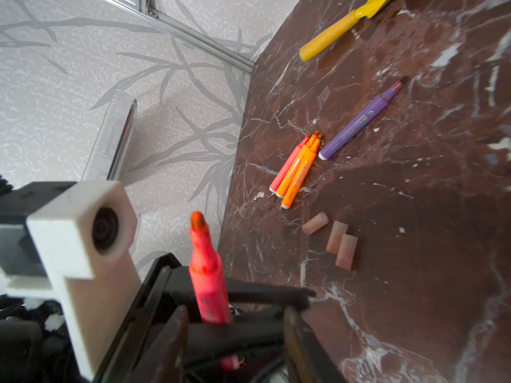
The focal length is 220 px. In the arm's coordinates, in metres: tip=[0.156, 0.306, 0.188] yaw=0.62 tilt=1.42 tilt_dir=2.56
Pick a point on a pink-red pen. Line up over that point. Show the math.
Pink-red pen: pixel (209, 265)
Going straight down, the gripper lands at: (467, 340)
Error right in the image ≈ 0.009 m (as if seen from straight overhead; perspective puts the point's pixel left of the landing spot)
Error up in the image ≈ 0.017 m
Image right, in the arm's axes = (cos(yaw), sin(yaw)) = (cos(0.62), sin(0.62)) = (0.814, 0.581)
Image up, in the arm's axes = (-sin(yaw), cos(yaw)) = (-0.581, 0.814)
Move = error right × image right + error up × image up = 0.009 × (0.814, 0.581) + 0.017 × (-0.581, 0.814) = (-0.003, 0.019) m
Goal = tip + move = (0.156, 0.306) + (-0.003, 0.019) = (0.153, 0.325) m
Distance to move = √((-0.003)² + 0.019²) = 0.019 m
Lined up before the move (within 0.02 m)? 0.019 < 0.02, so yes
